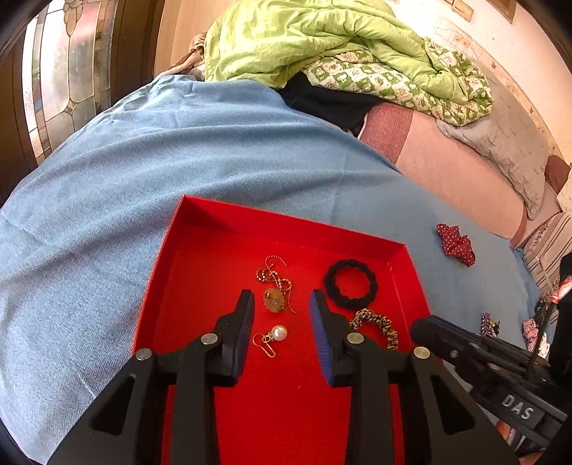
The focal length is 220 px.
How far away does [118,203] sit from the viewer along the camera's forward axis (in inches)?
6.74

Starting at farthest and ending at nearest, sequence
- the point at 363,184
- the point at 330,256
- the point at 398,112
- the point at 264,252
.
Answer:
the point at 398,112 > the point at 363,184 > the point at 330,256 > the point at 264,252

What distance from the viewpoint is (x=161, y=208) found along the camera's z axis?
182 millimetres

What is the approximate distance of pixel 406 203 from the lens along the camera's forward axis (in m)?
0.380

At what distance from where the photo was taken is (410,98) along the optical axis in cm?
42.0

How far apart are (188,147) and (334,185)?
215 mm

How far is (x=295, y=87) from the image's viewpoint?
1.577 ft

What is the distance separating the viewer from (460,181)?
0.485 meters

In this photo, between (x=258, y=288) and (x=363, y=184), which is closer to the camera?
(x=258, y=288)

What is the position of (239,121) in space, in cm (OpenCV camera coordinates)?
(-7.8, -18.8, 33.7)

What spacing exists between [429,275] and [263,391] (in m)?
0.266

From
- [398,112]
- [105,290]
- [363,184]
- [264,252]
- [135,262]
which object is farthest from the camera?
[398,112]

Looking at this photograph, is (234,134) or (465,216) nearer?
(234,134)

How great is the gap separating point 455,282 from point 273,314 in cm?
30.5

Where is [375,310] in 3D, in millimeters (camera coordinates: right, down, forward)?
(87, 75, 193)

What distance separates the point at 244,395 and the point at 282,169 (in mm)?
260

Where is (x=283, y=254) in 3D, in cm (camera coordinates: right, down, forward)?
(-0.2, 2.0, 20.4)

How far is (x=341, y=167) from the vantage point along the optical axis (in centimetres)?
37.6

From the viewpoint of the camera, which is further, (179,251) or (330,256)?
(330,256)

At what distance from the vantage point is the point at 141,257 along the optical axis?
155 millimetres

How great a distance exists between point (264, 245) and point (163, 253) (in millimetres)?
95

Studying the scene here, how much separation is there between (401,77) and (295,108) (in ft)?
0.986

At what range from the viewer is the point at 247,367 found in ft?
0.423
